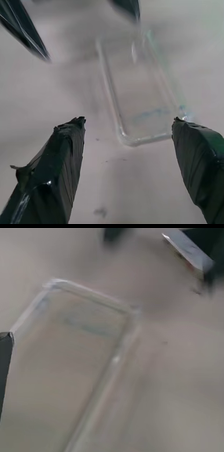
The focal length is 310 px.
Query: The spot at (154,422) from the case at (70,377), distance? Give it in m.
Result: 0.043
Query: depth check: the spot at (48,436) vs the case at (70,377), which is farther
Result: case at (70,377)
Query: Depth ordering question: the spot at (154,422) in front of the spot at (120,334) relative to the camera?
Result: yes
Query: What's the depth of the spot at (58,316) in this frame? Give it in m.
Result: 0.166
Query: dist the spot at (48,436) to the spot at (120,334)? Give it in m.
Result: 0.065
Query: Distance from the spot at (152,369) to the spot at (119,319)? Give it in m.
Result: 0.034
